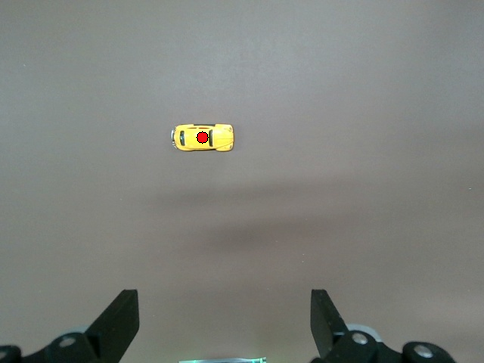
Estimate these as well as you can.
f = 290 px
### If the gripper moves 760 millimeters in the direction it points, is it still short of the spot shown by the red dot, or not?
No.

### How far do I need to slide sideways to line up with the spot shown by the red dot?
62 millimeters left.

